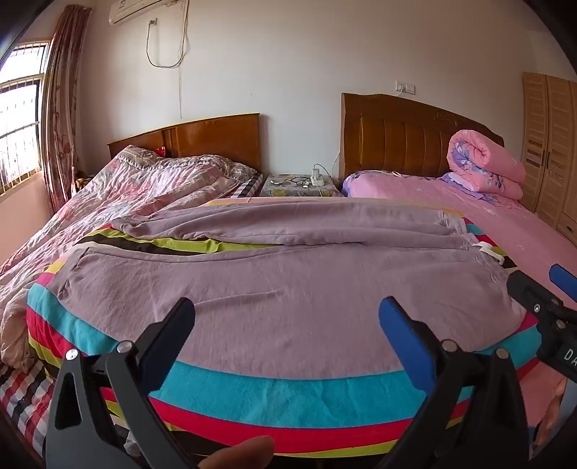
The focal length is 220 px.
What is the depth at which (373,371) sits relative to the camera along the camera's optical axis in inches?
8.08

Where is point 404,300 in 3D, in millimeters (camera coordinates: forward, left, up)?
(288, -173, -93)

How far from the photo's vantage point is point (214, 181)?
134.6 centimetres

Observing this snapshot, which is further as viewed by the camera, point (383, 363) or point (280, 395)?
point (383, 363)

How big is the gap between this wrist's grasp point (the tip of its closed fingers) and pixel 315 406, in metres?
0.148

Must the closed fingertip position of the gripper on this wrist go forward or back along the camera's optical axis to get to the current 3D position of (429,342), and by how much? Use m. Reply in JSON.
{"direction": "back", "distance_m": 0.062}

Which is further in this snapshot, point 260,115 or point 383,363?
point 260,115

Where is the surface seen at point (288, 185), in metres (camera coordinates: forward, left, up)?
(1.474, -0.007, 0.349)

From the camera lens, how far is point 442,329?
0.762ft

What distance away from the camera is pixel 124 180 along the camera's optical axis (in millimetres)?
1293

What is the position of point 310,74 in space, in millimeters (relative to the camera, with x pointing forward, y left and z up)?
(1335, -172, 1218)

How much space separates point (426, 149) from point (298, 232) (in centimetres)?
160.3

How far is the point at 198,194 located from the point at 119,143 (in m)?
1.343

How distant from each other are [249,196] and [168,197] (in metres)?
0.472

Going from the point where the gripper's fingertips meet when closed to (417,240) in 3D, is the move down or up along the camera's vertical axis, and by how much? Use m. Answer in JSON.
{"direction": "up", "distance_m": 0.028}

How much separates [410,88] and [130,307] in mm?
2100

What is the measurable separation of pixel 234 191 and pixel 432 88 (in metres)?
1.847

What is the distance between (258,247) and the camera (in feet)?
1.404

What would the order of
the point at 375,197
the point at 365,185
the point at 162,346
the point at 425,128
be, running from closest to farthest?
the point at 162,346
the point at 375,197
the point at 365,185
the point at 425,128

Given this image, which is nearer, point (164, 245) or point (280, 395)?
point (280, 395)

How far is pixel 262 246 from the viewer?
429mm

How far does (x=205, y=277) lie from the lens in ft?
1.147

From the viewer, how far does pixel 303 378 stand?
20.5 centimetres

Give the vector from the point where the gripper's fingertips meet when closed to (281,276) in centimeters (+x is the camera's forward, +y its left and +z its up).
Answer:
(22.4, 1.0, -2.7)

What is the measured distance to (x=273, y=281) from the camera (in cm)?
34.4

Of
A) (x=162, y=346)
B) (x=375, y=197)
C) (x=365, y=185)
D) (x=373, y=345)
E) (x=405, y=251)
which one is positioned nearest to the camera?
(x=162, y=346)

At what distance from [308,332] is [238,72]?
1.792 metres
